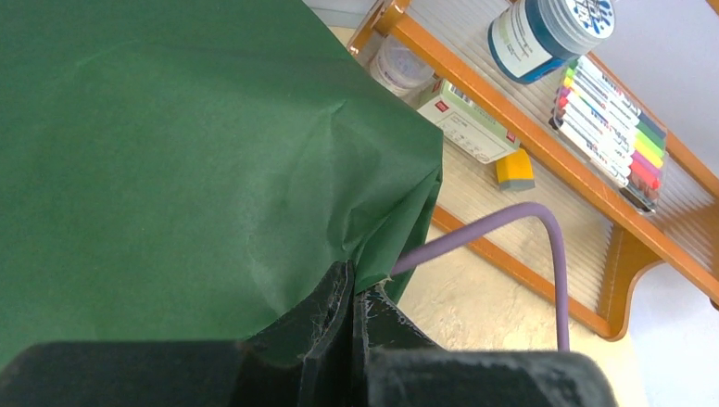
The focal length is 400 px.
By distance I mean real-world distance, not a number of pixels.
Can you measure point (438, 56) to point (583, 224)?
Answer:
About 412 millimetres.
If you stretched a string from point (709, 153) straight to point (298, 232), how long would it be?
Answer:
About 602 millimetres.
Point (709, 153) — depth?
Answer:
About 504 millimetres.
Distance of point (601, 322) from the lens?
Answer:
About 522 millimetres.
